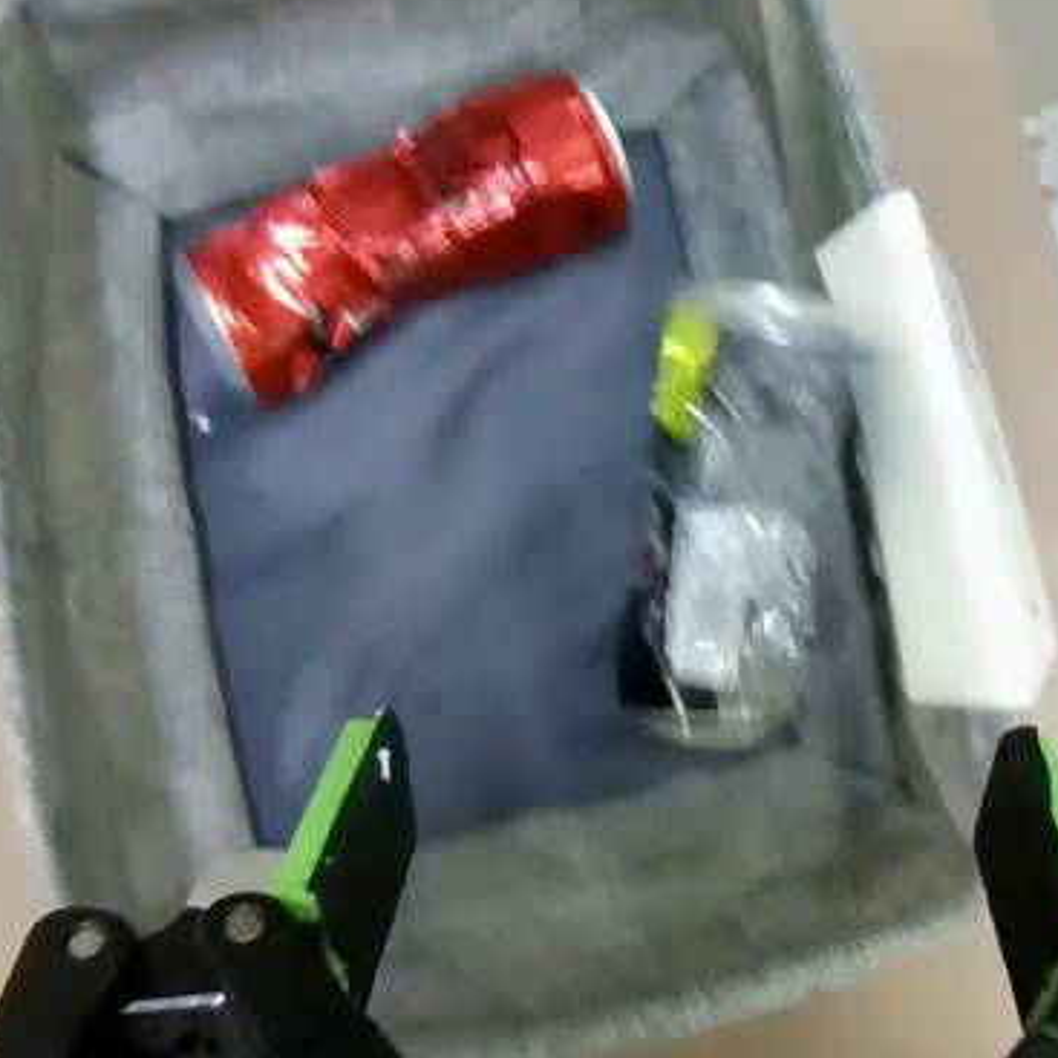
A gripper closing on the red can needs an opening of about 0.05 meters.
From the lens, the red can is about 0.30 meters away.
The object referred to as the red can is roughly 0.13 meters long.
